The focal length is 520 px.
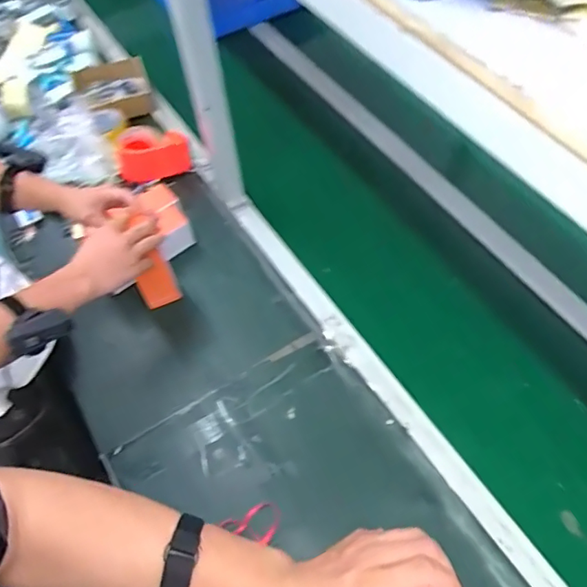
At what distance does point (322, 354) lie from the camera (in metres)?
0.866

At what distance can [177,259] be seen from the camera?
100.4 centimetres

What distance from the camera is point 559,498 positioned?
2.455 ft

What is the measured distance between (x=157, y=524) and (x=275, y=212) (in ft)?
2.488

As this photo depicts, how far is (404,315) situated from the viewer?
103.9 centimetres

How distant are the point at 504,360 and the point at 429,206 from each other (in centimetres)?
31.2

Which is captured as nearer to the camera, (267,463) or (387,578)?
(387,578)

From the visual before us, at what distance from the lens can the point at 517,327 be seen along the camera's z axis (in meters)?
0.905

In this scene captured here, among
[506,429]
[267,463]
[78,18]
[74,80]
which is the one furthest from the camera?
[78,18]

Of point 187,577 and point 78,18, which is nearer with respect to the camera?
point 187,577

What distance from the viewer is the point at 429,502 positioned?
0.734 meters

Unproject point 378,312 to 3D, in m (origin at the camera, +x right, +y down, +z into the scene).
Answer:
(0.175, 0.043, 1.062)

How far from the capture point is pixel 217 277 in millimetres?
992

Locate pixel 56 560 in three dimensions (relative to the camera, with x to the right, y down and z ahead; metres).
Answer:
(-0.177, 0.201, 0.378)

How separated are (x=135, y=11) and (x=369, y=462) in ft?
3.968

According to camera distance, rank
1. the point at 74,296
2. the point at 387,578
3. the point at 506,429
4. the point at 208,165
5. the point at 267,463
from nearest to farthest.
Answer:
the point at 387,578 → the point at 74,296 → the point at 267,463 → the point at 506,429 → the point at 208,165

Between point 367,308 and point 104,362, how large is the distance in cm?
51.8

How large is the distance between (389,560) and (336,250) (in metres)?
0.742

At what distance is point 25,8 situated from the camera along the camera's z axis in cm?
143.9

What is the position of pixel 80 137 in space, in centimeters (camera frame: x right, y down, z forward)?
(-42.8, -30.8, 106.1)

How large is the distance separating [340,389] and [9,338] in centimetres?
48.0

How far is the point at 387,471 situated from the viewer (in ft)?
2.492

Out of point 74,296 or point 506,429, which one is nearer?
point 74,296
